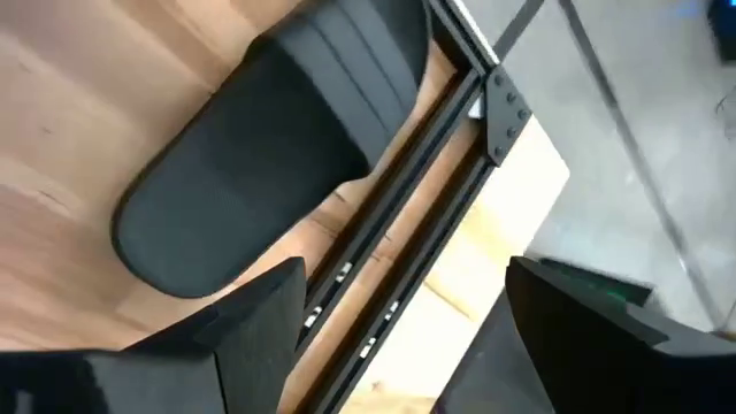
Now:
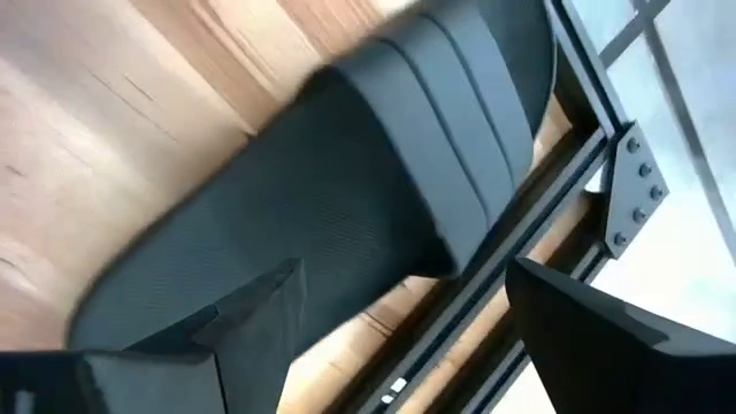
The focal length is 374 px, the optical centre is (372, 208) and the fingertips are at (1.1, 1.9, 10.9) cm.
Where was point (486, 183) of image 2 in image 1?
[388, 113]
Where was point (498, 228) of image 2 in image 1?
[405, 150]
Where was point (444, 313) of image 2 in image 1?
[370, 217]
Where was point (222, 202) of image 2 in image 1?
[199, 142]
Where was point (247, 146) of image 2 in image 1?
[211, 101]
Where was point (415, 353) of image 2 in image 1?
[353, 245]
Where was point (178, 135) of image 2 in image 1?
[158, 96]
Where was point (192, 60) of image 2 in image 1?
[163, 41]
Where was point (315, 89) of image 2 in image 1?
[256, 54]
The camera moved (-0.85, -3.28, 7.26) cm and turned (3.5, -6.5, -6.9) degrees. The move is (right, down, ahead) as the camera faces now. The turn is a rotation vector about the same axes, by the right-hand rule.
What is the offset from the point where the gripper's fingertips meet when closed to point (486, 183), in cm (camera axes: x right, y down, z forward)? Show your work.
In image 1: (388, 113)
Lens distortion: small
With the camera's turn undone = (388, 113) rotated by (-3.5, 6.5, 6.9) degrees = (440, 141)
Shift in x = 440 - 486 = -46 px
Pixels from centre = 440 - 372 = 68 px
Depth = (focal length · move right - pixels from centre · move ahead) / shift = (374 · (-0.85) - 68 · 7.26) / (-46) = (-317.9 - 493.68) / (-46) = -811.58 / (-46) = 17.6 cm
Right of the camera = (x - centre x) · depth / focal length = (486 - 372) · 17.6 / 374 = 5.4 cm
Down from the camera = (y - centre y) · depth / focal length = (183 - 208) · 17.6 / 374 = -1.2 cm
Offset = (right, down, depth) - fingertips = (5.4, -1.2, 17.6) - (1.1, 1.9, 10.9) = (4.3, -3.1, 6.7) cm
Between the fingers? no
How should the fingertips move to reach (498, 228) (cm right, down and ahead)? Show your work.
In image 1: (405, 150)
Lens distortion: small
With the camera's turn undone = (405, 150) rotated by (-3.5, 6.5, 6.9) degrees = (453, 179)
Shift in y = 179 - 228 = -49 px
Pixels from centre = 179 - 208 = -29 px
Depth = (focal length · move down - pixels from centre · move ahead) / shift = (374 · (-3.28) - (-29) · 7.26) / (-49) = (-1226.72 - (-210.54)) / (-49) = -1016.18 / (-49) = 20.7 cm
Right of the camera = (x - centre x) · depth / focal length = (498 - 372) · 20.7 / 374 = 7.0 cm
Down from the camera = (y - centre y) · depth / focal length = (228 - 208) · 20.7 / 374 = 1.1 cm
Offset = (right, down, depth) - fingertips = (7.0, 1.1, 20.7) - (1.1, 1.9, 10.9) = (5.9, -0.8, 9.8) cm
Between the fingers? no
